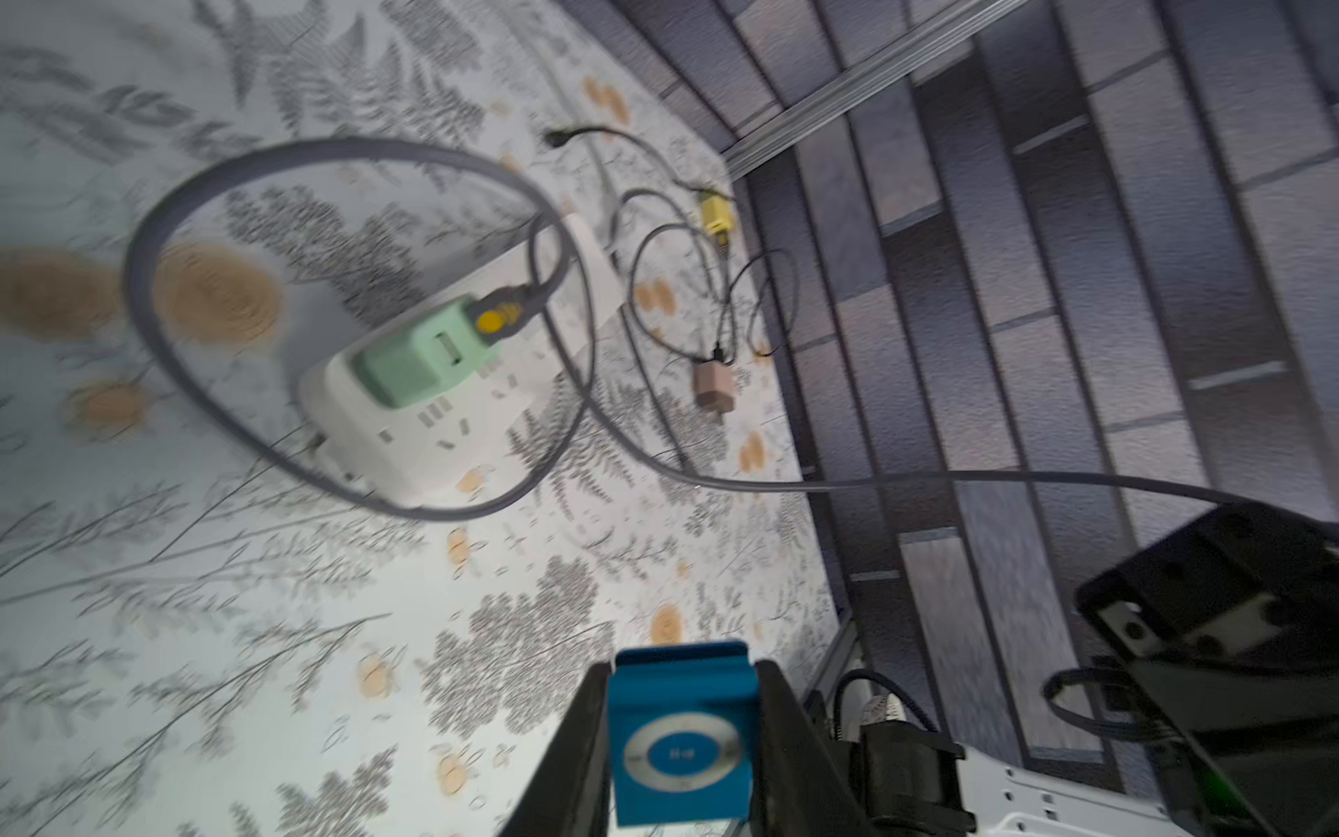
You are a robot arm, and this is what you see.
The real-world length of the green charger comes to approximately 5.2 cm.
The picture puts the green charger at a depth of 17.9 cm.
